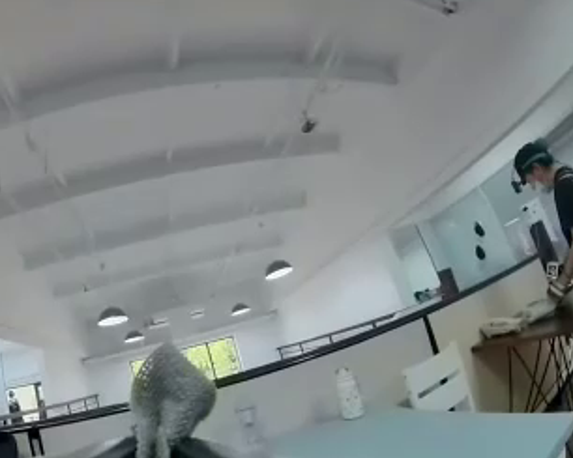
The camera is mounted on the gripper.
### Find the depth of the grey knitted cloth at (161, 415). Say it as you would aloud.
Eight centimetres

### Which of the two, the surface at (27, 64) or the surface at (188, 57), is further from the camera?
The surface at (188, 57)

### Distance of the surface at (369, 255) from the lens? Say it as you would aloud.
Five hundred nine centimetres

### Please report how much more distance separates the camera from the surface at (160, 303) than from the surface at (128, 146). Say it as you would aloud.
Two hundred ninety-seven centimetres

